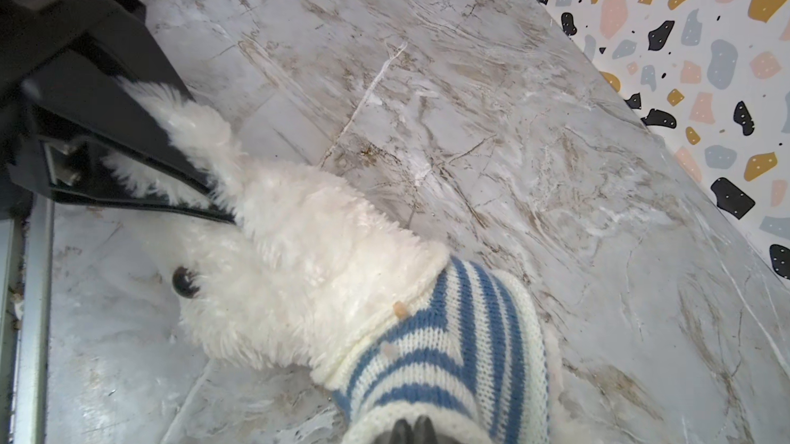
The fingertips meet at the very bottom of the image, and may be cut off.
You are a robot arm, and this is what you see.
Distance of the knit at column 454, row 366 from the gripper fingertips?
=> 3.0 cm, roughly.
